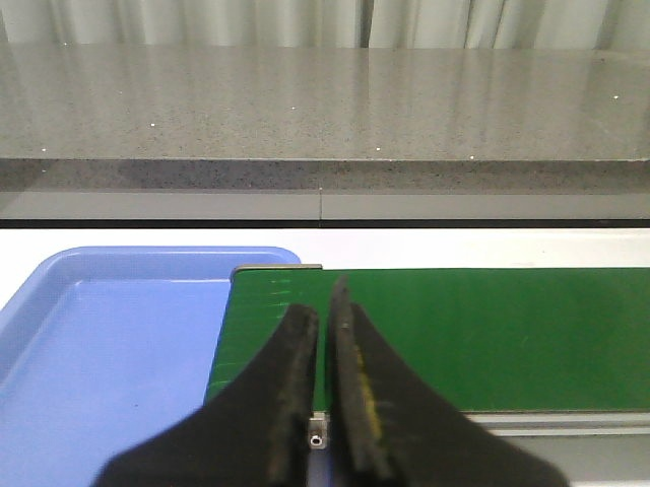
Q1. Compare the depth of pixel column 559, row 163 and pixel column 250, row 311; which is closer to the camera?
A1. pixel column 250, row 311

Q2. Which of pixel column 289, row 44 and pixel column 394, row 215 is at the greater distance from the camera?
A2. pixel column 289, row 44

Q3. Which is nearer in depth, pixel column 416, row 291 or pixel column 465, row 188?
A3. pixel column 416, row 291

Q4. I need to know if pixel column 320, row 182 is closer than 100 centimeters to the camera. Return a boolean.
A4. true

Q5. How far apart are pixel column 394, row 215 and pixel column 250, row 311 in real space, point to point? (in cm) Just the number.
A5. 28.9

